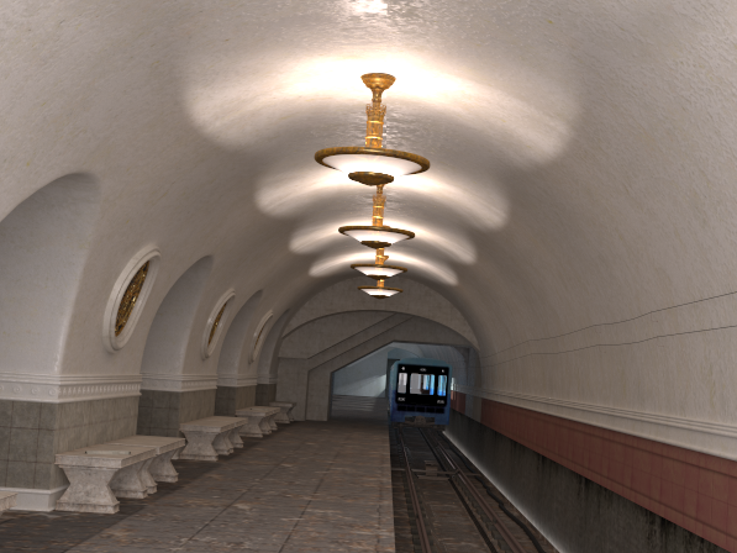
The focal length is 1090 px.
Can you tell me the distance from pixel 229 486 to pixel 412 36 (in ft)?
21.3

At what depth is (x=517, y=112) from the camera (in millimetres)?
9456

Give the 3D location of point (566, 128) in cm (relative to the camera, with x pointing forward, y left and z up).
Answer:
(904, -164, 122)

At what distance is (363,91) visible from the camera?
10.1 metres

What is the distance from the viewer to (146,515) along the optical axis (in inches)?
397

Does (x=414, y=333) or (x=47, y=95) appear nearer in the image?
(x=47, y=95)

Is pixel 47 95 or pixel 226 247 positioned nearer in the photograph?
pixel 47 95

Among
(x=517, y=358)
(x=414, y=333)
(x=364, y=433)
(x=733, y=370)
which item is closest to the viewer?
(x=733, y=370)

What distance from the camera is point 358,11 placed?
7878mm

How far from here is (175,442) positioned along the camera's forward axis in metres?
12.7

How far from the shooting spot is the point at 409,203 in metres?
16.3

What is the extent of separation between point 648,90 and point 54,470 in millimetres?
6327

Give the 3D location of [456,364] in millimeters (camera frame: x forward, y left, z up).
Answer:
(39369, -3168, -3189)

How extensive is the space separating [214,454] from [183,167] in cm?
662

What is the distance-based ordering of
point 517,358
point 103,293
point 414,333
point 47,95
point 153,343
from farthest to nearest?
point 414,333 > point 517,358 > point 153,343 > point 103,293 > point 47,95

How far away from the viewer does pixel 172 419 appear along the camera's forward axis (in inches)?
630

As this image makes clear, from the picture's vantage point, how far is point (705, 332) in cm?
860

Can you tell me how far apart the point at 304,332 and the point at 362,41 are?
69.8ft

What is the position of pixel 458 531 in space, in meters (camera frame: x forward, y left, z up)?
(18.44, -1.53, -4.32)

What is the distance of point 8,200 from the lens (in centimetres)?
766

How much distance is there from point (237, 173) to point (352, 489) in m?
4.14

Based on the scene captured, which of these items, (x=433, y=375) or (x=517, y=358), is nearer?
(x=517, y=358)

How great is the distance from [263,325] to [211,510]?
12688 mm
